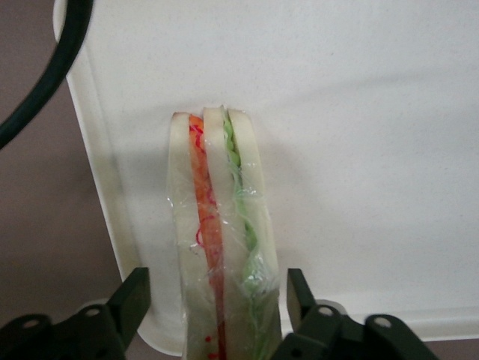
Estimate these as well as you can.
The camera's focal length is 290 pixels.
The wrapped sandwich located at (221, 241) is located 28 mm from the end effector's fingertips.
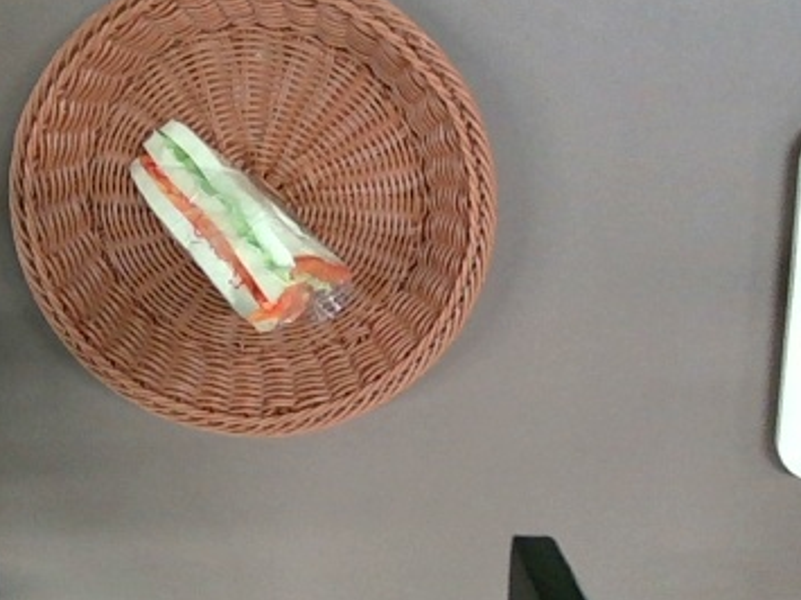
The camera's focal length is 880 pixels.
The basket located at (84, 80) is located 416 mm from the end effector's fingertips.
